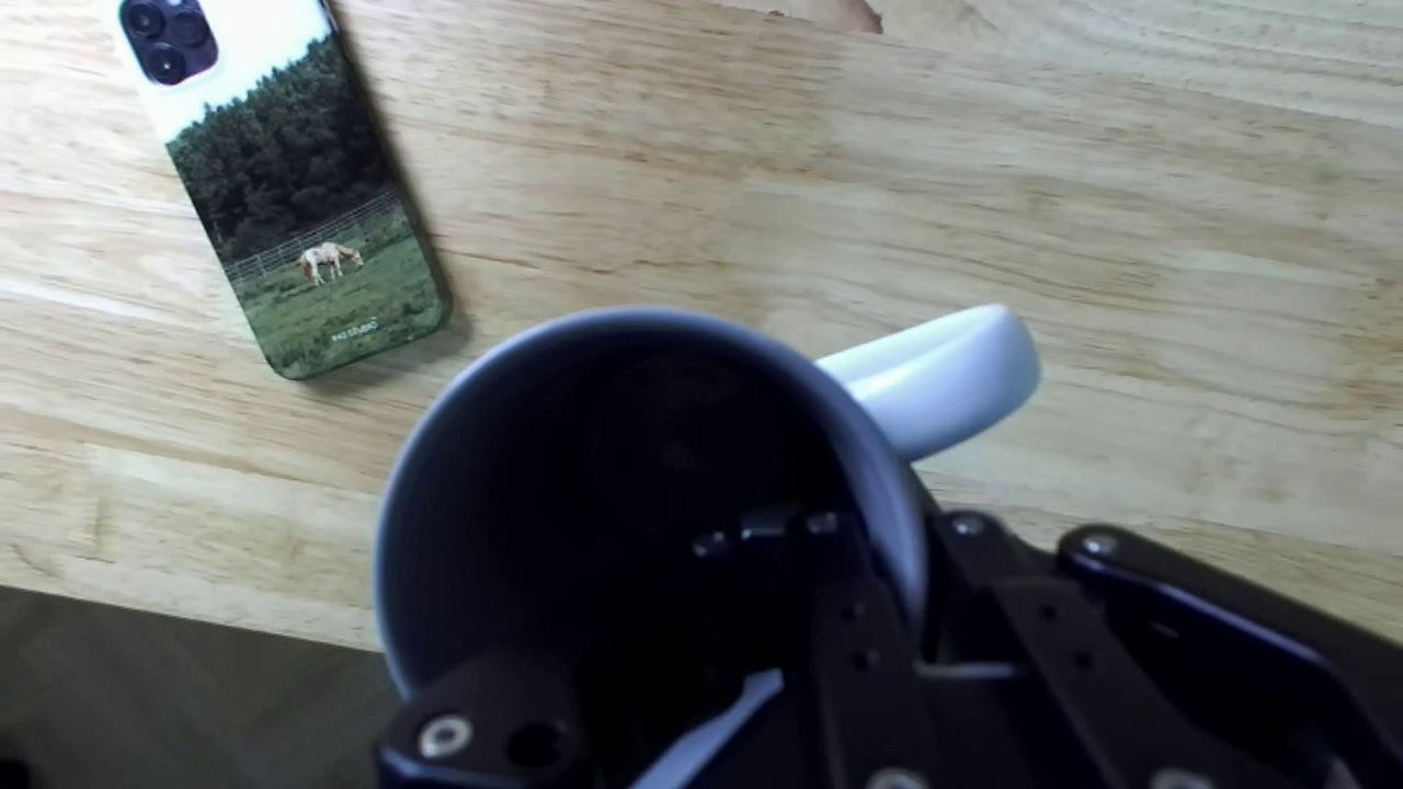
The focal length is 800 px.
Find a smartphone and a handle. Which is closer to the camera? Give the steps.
Smartphone: at (297, 197), depth ≈ 29.2 cm
Handle: at (948, 385), depth ≈ 14.7 cm
Compare the depths: 14.7 < 29.2
Closer: handle
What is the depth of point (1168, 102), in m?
0.283
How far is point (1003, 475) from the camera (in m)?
0.316
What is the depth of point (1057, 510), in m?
0.318
